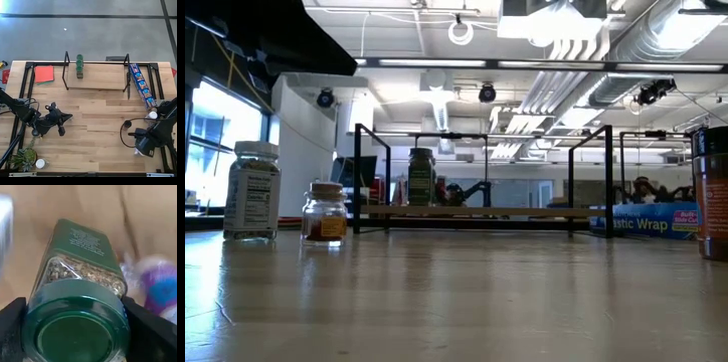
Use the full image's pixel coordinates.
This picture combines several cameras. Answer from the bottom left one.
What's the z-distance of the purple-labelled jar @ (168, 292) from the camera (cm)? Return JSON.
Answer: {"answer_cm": 17.4}
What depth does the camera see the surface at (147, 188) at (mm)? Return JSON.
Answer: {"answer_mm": 186}
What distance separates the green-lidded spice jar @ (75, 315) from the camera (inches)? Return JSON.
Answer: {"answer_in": 3.2}
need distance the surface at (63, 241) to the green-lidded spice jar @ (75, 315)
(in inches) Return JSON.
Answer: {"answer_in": 2.1}
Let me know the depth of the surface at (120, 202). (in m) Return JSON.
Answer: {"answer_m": 0.188}
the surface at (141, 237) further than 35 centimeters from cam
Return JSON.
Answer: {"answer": false}
